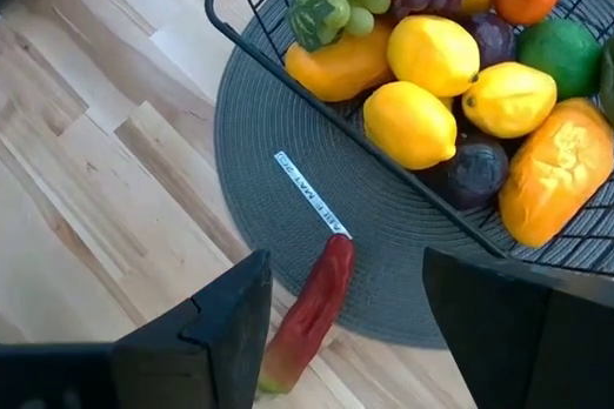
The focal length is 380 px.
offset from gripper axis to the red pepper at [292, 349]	3cm left, 15cm down
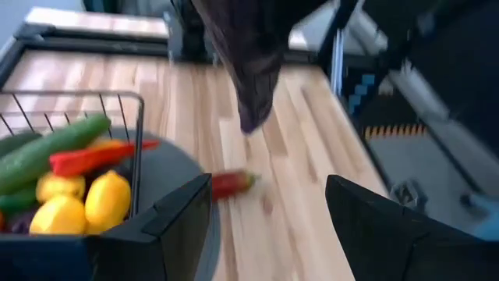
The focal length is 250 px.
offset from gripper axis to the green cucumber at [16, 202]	31cm left, 12cm down
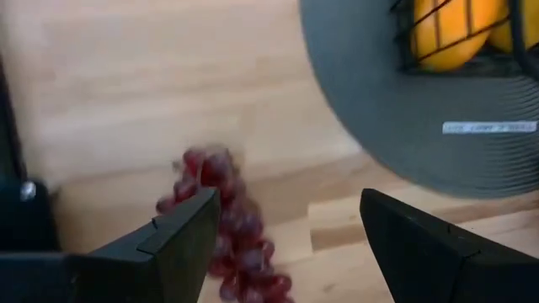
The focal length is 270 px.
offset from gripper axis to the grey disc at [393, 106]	10cm right, 1cm up
